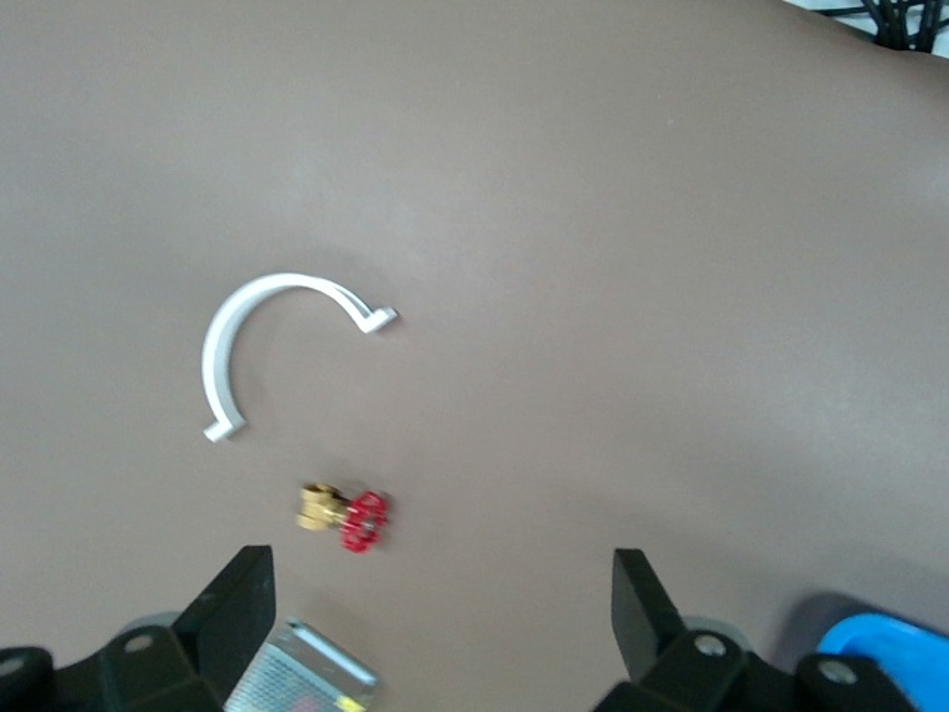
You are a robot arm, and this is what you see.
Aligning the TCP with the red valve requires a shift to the left.
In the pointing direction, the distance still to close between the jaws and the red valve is 30.1 centimeters.
